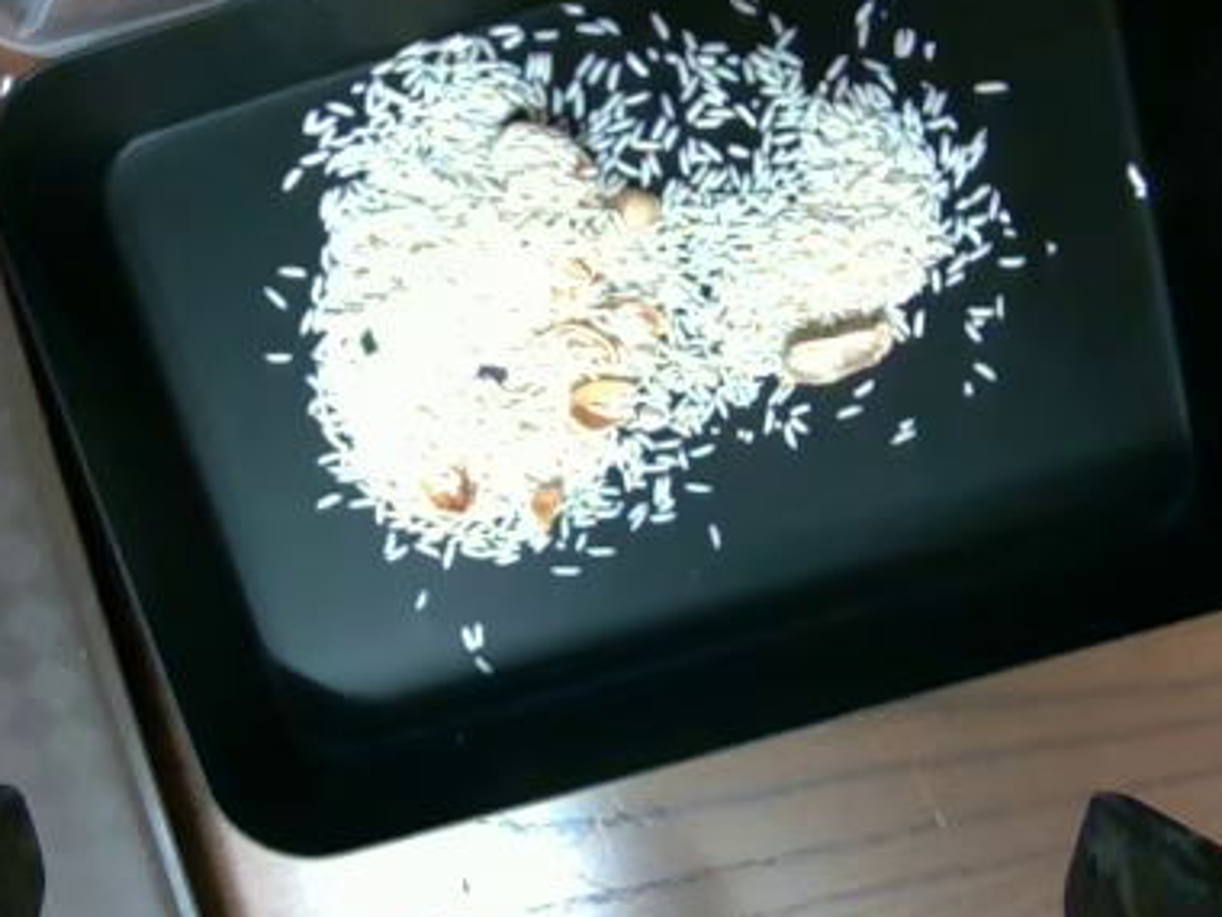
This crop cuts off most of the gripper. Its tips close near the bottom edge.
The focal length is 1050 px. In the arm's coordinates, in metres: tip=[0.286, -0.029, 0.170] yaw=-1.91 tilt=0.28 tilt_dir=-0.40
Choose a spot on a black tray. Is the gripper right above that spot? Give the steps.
Black tray: at (1117, 493)
Where the gripper would land: (532, 535)
Gap right in the picture ≈ 0.153 m
Gap up in the picture ≈ 0.011 m
Picture right, in the arm's axes = (cos(yaw), sin(yaw)) = (cos(-1.91), sin(-1.91)) = (-0.333, -0.943)
Picture up, in the arm's axes = (-sin(yaw), cos(yaw)) = (0.943, -0.333)
Move = gap right × picture right + gap up × picture up = 0.153 × (-0.333, -0.943) + 0.011 × (0.943, -0.333) = (-0.041, -0.148) m
New position = tip + move = (0.286, -0.029) + (-0.041, -0.148) = (0.245, -0.177) m
Distance to move = √((-0.041)² + (-0.148)²) = 0.154 m
Lined up (within 0.02 m)? 0.154 ≥ 0.02, so no
